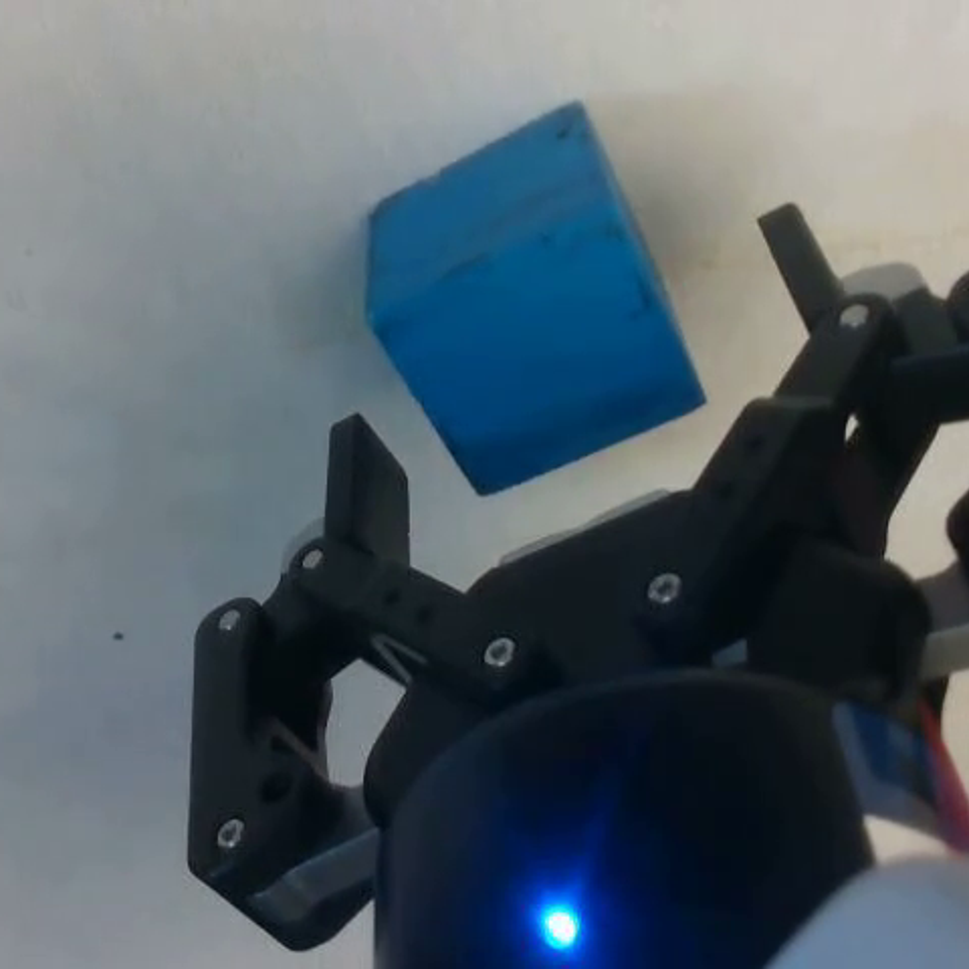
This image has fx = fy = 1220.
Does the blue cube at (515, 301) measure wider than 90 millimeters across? no
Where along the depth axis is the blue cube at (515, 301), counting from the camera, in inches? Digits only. 8.8
